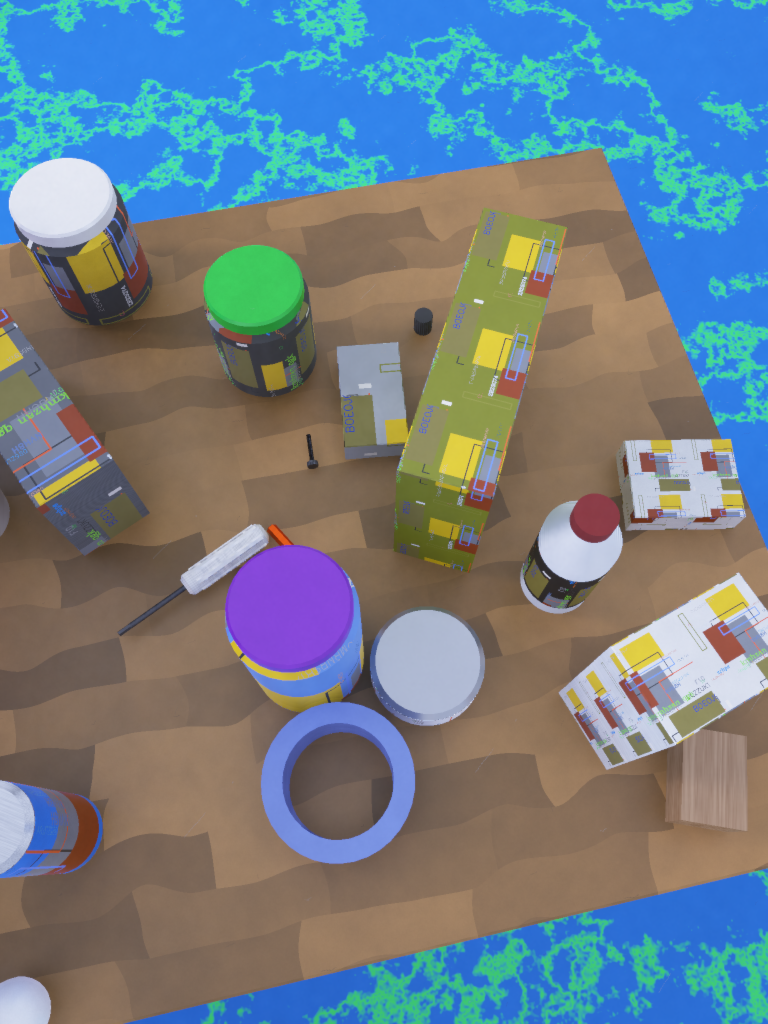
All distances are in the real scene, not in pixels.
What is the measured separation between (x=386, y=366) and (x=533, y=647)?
268 millimetres

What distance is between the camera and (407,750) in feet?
1.865

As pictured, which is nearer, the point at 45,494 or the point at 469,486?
the point at 469,486

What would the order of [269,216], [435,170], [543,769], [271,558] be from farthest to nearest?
[435,170] > [269,216] > [543,769] > [271,558]

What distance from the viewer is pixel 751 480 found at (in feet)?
4.921

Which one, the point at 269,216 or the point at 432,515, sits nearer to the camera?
the point at 432,515

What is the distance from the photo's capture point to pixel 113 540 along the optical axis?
0.678m

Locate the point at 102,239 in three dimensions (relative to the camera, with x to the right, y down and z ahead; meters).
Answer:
(-0.228, -0.221, 0.668)

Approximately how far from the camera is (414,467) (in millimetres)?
530

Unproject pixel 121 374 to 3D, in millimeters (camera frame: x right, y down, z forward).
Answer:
(-235, -123, 738)

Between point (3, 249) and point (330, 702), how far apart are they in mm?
541

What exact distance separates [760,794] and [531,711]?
174 millimetres

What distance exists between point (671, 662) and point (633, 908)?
3.036ft

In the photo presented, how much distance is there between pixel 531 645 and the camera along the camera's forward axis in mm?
645

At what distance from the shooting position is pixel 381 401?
700 millimetres

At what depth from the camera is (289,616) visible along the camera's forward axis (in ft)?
1.627

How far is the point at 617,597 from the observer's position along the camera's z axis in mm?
660
